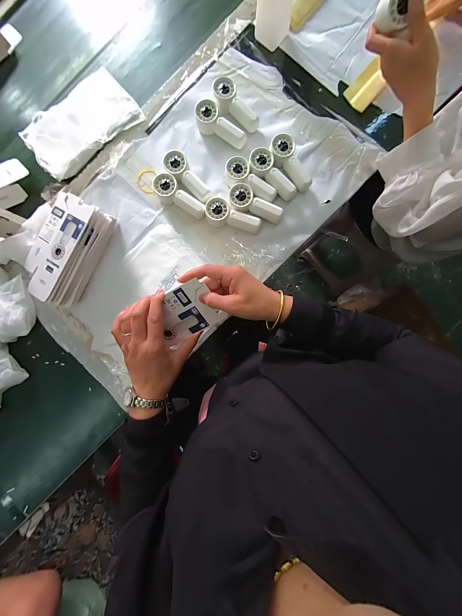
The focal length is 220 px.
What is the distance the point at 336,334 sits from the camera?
33.2 cm

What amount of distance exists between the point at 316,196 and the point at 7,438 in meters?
0.824

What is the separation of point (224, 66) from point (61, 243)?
489mm

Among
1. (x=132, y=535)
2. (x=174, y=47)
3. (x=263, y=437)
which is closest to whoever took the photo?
(x=263, y=437)

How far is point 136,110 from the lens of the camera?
1.526 feet

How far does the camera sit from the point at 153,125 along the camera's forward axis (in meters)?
0.469

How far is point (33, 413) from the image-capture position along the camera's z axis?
1.571ft

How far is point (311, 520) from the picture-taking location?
0.497ft

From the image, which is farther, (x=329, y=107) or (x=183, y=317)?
(x=329, y=107)

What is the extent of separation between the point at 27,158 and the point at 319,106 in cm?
62.6

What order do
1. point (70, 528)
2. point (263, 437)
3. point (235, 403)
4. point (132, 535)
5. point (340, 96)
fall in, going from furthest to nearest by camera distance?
point (70, 528), point (340, 96), point (132, 535), point (235, 403), point (263, 437)

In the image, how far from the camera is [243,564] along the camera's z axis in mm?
137

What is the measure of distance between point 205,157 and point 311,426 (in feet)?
1.673

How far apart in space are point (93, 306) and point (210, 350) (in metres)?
0.781

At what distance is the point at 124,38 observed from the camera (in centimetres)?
50.4

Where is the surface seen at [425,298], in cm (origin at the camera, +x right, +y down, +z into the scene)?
(102.8, -5.2, 117.8)

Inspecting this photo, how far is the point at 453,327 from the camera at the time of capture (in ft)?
3.687

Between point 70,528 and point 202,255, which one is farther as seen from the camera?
point 70,528

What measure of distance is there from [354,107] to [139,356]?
0.625 m

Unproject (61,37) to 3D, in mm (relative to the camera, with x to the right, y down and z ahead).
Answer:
(-398, -634, 521)

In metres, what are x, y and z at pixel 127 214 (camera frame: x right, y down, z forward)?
(-0.217, -0.197, 0.468)

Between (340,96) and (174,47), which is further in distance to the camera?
(174,47)

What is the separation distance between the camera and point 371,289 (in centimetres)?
83.8
